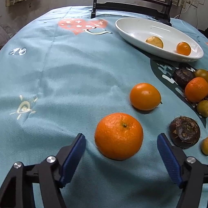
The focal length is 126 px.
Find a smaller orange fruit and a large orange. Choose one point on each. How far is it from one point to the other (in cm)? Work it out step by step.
Smaller orange fruit: pixel (145, 96), depth ≈ 14.5 cm
Large orange: pixel (119, 136), depth ≈ 10.0 cm
Offset across the image ≈ 4.5 cm
Depth offset = 14.5 - 10.0 = 4.5 cm
Straight-line distance = sqrt(offset across the image^2 + depth offset^2) = sqrt(4.5^2 + 4.5^2) = 6.4 cm
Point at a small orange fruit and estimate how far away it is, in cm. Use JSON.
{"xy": [183, 48], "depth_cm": 25.1}
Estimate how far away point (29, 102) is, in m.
0.139
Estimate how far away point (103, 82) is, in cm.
18.2
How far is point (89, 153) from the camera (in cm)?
11.2
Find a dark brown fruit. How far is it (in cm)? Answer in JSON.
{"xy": [184, 132], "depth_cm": 13.0}
